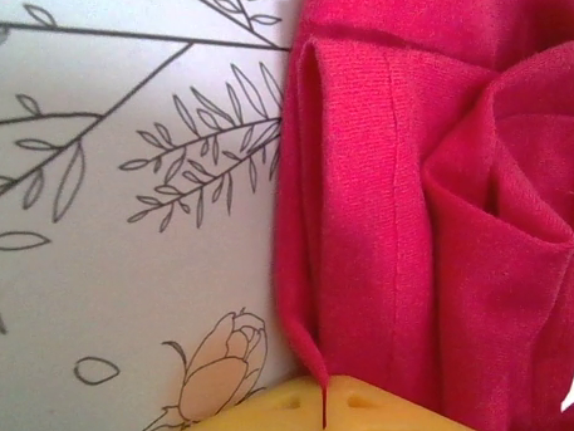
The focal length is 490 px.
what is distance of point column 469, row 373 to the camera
It's 0.094 metres away.
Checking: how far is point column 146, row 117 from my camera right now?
0.063 metres or so.
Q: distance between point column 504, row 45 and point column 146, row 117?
My estimate is 0.081 metres.
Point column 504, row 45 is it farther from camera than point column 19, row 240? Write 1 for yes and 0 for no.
1
